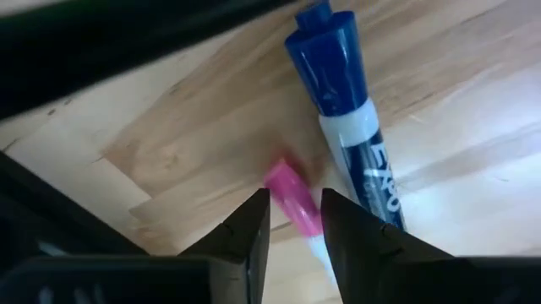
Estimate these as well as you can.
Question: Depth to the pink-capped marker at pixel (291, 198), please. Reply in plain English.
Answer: The camera sees the pink-capped marker at pixel (291, 198) at a depth of 10.5 cm.

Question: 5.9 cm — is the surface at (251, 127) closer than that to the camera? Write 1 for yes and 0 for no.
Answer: 0

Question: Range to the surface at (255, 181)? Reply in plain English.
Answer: Seen from the camera, the surface at (255, 181) lies at a depth of 11.0 cm.

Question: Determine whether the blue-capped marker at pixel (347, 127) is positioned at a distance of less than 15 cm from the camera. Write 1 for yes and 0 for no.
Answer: 1

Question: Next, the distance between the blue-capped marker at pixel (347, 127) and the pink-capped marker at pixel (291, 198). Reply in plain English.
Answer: Taking depth into account, the blue-capped marker at pixel (347, 127) and the pink-capped marker at pixel (291, 198) are 4.0 cm apart.

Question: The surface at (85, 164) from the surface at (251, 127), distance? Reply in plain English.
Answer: The Euclidean distance from the surface at (85, 164) to the surface at (251, 127) measures 6.7 cm.

